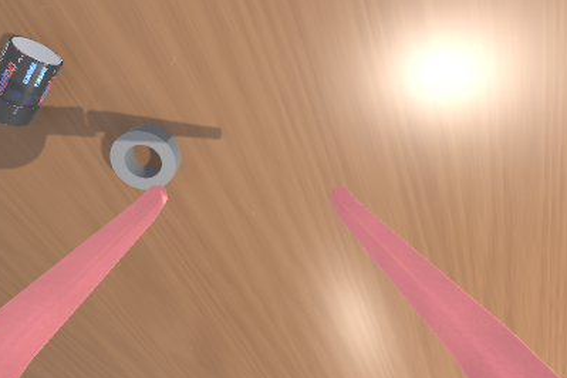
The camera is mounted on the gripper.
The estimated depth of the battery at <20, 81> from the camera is 193mm.
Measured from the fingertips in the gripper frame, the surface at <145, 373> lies 153mm to the left, 352mm down and 111mm forward.
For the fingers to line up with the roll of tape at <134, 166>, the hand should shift 106mm to the left.
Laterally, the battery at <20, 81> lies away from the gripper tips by 165mm to the left.
